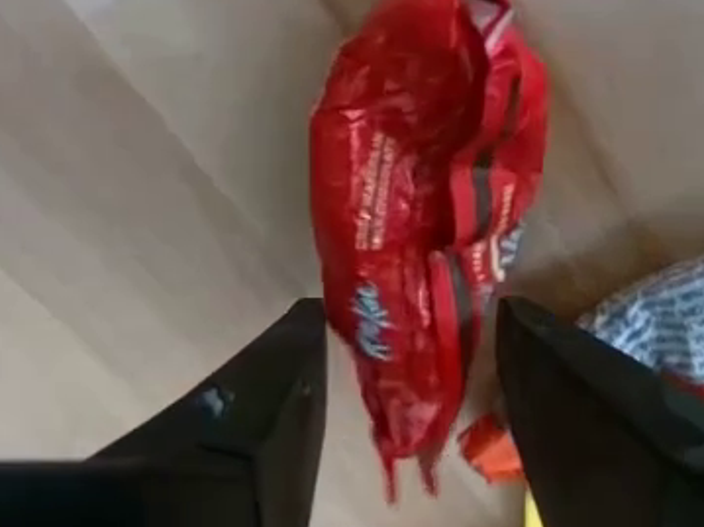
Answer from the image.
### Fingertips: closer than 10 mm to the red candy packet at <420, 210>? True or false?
False.

